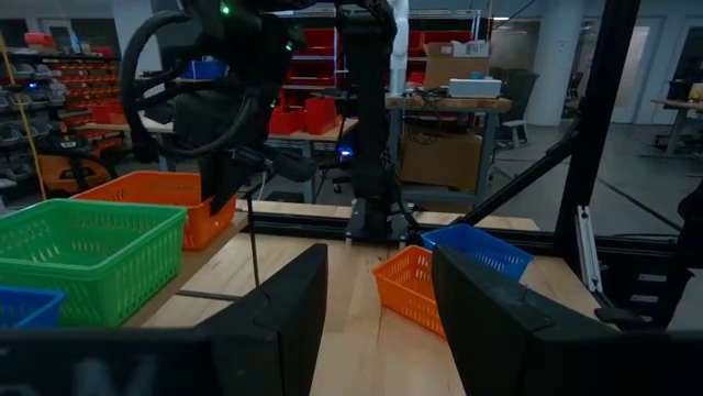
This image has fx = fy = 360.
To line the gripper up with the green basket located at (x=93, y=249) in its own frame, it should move 27.9 cm left and 11.5 cm down.
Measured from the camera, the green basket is 36.3 cm away.
